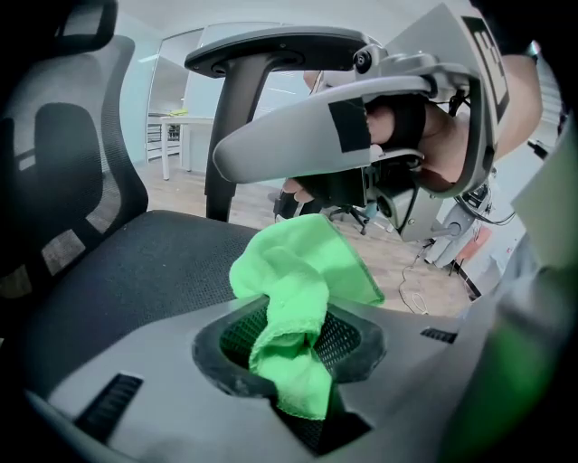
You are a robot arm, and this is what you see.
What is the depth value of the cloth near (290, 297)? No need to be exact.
about 9 cm
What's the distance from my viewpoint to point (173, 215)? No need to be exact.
about 21 cm
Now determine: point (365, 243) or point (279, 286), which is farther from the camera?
point (365, 243)
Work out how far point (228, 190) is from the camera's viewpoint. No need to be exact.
about 22 cm
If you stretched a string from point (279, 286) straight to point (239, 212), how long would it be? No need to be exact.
about 128 cm
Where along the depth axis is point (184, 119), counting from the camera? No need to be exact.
about 105 cm
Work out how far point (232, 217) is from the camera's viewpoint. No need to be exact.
about 119 cm
